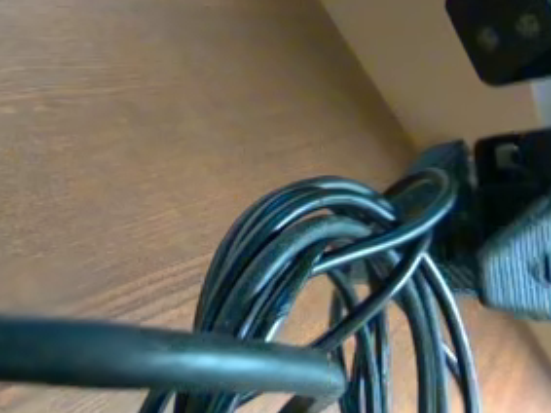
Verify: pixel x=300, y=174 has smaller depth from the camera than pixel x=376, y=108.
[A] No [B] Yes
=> B
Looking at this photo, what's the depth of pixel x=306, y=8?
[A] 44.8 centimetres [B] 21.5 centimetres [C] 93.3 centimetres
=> C
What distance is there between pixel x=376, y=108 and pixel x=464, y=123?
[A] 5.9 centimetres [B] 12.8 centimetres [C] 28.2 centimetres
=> B
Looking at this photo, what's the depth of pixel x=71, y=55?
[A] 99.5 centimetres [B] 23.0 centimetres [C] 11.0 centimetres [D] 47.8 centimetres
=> D
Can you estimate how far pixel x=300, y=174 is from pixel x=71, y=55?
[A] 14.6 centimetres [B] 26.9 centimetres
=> B
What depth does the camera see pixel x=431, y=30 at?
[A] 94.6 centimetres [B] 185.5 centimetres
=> A
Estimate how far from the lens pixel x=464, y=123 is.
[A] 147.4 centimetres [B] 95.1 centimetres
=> B
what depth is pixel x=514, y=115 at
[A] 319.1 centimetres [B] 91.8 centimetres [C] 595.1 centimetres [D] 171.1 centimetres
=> B
